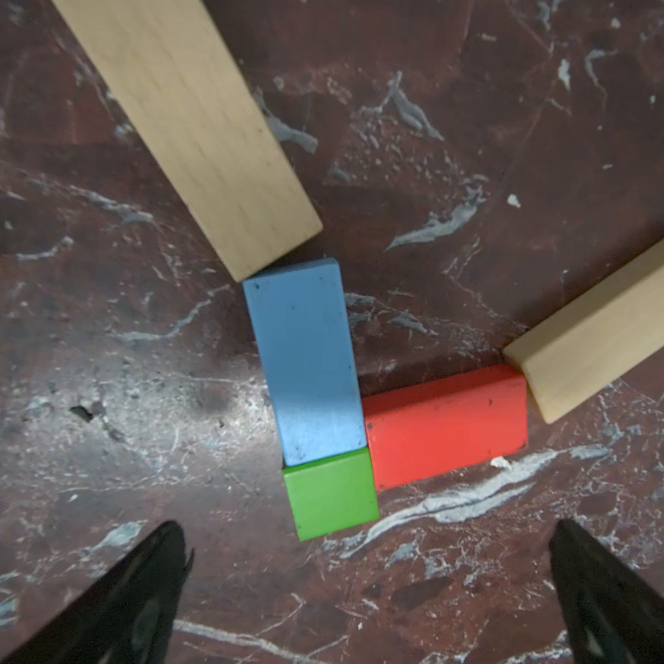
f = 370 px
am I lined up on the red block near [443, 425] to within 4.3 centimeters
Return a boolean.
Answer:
True
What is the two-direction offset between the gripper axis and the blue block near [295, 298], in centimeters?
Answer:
It's 2.2 centimeters to the left and 4.5 centimeters up.
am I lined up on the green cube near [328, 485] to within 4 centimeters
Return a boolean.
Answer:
True
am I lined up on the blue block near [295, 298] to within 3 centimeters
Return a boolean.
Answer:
False
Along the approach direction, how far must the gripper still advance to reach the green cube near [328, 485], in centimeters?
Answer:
Approx. 3.1 centimeters.
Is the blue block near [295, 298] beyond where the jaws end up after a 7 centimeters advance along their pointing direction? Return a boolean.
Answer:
False
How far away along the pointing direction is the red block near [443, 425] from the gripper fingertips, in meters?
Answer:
Estimated 0.043 meters.
